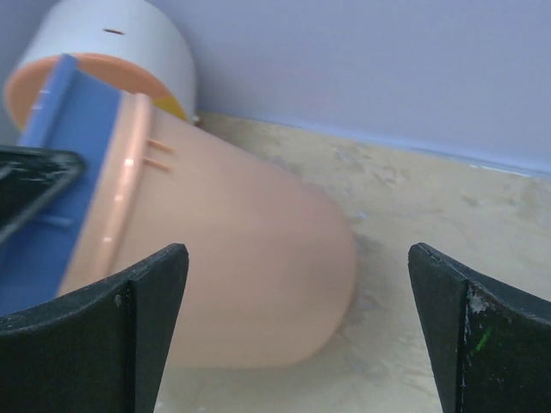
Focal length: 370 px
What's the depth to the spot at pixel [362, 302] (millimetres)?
476 mm
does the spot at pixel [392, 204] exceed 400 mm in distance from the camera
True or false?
true
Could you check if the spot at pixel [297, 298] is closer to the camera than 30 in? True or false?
true
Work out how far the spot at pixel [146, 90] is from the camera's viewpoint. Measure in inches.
19.5 in
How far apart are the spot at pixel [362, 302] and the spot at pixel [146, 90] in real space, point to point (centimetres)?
39.4 cm
